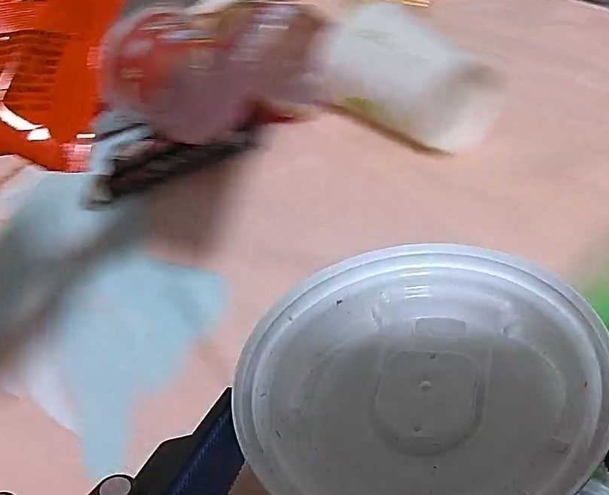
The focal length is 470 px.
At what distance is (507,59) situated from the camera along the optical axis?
0.962 feet

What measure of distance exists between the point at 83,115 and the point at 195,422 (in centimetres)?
11.7

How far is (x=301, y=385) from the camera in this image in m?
0.109

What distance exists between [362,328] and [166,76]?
178 millimetres

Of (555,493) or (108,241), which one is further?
(108,241)

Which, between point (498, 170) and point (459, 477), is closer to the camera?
point (459, 477)

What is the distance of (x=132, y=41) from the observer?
0.875 ft

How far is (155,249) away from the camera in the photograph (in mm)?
250

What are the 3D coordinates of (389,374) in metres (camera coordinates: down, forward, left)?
(0.030, 0.107, -0.020)

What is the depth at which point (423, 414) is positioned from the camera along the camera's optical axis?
9.9 centimetres

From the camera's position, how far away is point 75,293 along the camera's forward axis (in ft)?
0.816

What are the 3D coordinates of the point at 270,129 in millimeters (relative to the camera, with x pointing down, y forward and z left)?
(-78, 302, 25)

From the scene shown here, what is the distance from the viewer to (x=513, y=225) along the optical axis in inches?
7.45

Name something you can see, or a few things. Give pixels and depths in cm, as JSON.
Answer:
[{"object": "round white plastic lid", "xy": [428, 403], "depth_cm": 10.1}]

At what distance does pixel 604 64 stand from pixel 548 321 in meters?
0.264

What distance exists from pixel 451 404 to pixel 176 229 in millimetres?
196

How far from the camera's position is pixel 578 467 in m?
0.077

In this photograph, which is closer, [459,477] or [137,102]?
[459,477]
